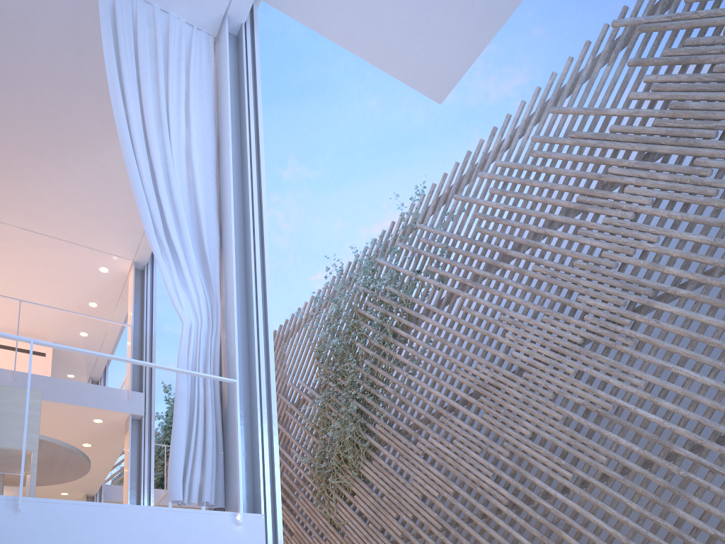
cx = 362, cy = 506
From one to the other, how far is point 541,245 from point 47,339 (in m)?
4.03

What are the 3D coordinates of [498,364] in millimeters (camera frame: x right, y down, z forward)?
(835, -869, 3570)

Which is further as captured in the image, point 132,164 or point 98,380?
point 98,380

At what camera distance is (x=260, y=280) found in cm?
234

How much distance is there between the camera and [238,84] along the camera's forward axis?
265 centimetres

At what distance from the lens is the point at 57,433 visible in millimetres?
4004

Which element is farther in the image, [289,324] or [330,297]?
[289,324]

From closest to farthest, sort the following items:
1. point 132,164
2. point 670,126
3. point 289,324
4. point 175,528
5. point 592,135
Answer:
point 175,528, point 132,164, point 670,126, point 592,135, point 289,324

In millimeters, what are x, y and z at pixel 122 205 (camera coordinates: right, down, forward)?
(-1501, -1876, 3637)

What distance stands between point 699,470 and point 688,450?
3.84ft

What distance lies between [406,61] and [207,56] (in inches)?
43.7

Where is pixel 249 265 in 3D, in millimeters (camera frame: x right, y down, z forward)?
(-457, -972, 2357)

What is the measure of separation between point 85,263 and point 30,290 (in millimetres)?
574

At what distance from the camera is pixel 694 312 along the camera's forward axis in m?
2.70

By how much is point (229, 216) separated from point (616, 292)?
192 centimetres

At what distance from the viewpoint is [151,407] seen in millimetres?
3903

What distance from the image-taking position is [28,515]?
5.45ft

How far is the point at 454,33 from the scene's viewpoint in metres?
3.01

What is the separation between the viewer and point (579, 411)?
175 inches

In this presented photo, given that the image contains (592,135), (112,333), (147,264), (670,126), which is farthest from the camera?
(112,333)

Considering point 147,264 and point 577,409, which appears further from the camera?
point 147,264

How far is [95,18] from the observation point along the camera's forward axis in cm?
261

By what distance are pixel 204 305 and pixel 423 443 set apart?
197 cm
